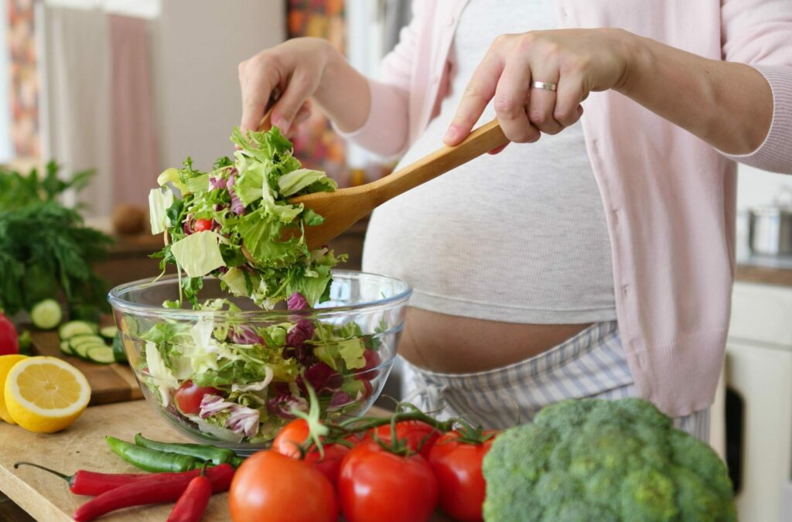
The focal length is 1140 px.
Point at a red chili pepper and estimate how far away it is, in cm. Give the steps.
Location: (94, 479)
Edges: (13, 466), (192, 476)
Size in pixels = √((192 − 13)² + (476 − 466)²) = 179 px
Real size ≈ 13.1 cm
Depth = focal length × real size ÷ size in pixels = 1140 × 13.1 ÷ 179 = 83.4 cm
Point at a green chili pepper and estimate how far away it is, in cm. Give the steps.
Location: (189, 450)
Edges: (134, 441), (233, 458)
Size in pixels = √((233 − 134)² + (458 − 441)²) = 100 px
Real size ≈ 7.8 cm
Depth = focal length × real size ÷ size in pixels = 1140 × 7.8 ÷ 100 = 88.9 cm
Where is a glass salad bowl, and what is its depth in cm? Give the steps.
Location: (258, 356)
Edges: (130, 363), (396, 346)
Size in pixels = √((396 − 130)² + (363 − 346)²) = 267 px
Real size ≈ 20.7 cm
Depth = focal length × real size ÷ size in pixels = 1140 × 20.7 ÷ 267 = 88.4 cm
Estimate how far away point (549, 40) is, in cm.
84.0
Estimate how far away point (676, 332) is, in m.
1.051
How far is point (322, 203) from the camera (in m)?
0.919
